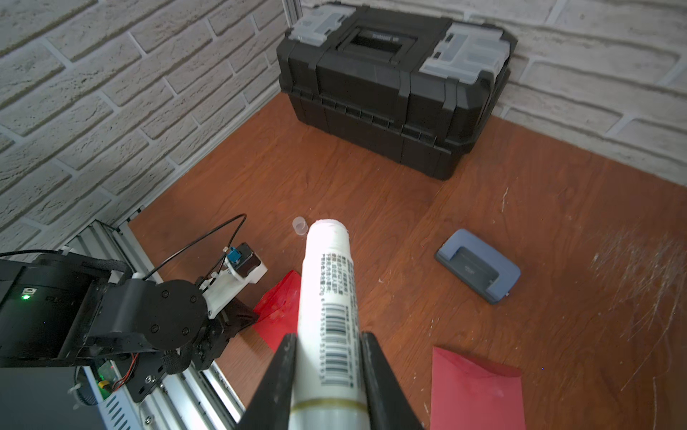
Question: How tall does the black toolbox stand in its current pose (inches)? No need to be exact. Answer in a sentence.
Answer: It stands 7 inches high.

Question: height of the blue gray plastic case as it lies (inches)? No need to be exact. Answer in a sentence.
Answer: It's 2 inches tall.

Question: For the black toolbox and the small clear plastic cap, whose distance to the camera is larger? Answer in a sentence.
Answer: The small clear plastic cap, it's more distant.

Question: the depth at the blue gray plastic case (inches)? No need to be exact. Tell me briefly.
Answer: About 15 inches from the camera.

